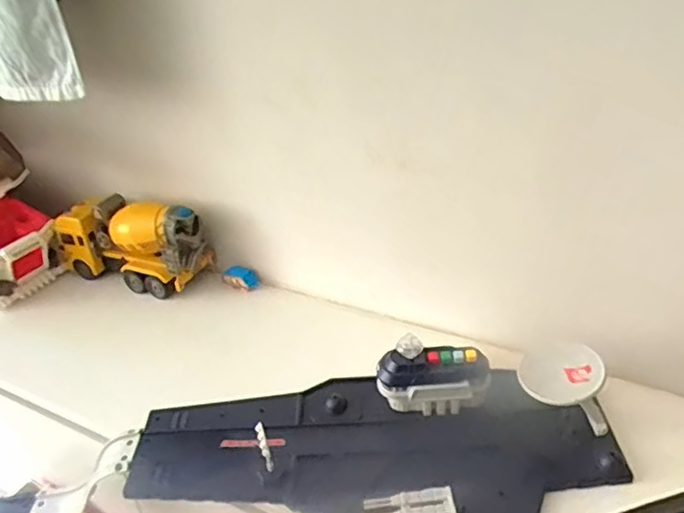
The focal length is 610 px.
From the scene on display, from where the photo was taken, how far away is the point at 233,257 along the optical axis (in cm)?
104.3

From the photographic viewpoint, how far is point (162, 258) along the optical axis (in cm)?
88.7

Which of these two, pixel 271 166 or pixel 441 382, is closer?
pixel 441 382

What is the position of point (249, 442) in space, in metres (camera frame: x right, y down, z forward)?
(-0.104, 0.209, 0.682)

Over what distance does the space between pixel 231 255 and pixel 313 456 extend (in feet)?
1.500

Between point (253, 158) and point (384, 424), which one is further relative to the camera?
point (253, 158)

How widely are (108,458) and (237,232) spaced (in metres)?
0.429

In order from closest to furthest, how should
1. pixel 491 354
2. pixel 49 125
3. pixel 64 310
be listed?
pixel 491 354 → pixel 49 125 → pixel 64 310

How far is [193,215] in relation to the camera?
865 mm

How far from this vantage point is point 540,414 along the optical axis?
0.689 m

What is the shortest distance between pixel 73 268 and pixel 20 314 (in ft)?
0.466

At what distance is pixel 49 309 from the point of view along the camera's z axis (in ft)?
3.378

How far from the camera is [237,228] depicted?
1000mm

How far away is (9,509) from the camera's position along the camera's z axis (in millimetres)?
817

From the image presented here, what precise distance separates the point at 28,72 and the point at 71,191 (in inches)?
19.76

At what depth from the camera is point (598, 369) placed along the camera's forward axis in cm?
61.6

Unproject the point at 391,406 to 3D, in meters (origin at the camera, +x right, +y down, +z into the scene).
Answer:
(0.059, 0.176, 0.712)

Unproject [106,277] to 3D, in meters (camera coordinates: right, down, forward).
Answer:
(-0.390, 0.034, 1.003)

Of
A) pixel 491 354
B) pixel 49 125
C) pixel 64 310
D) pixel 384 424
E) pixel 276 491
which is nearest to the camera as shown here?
pixel 276 491

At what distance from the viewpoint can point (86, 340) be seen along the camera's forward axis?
3.814 ft

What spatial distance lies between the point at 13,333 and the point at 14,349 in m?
0.079

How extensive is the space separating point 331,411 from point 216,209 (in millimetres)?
414
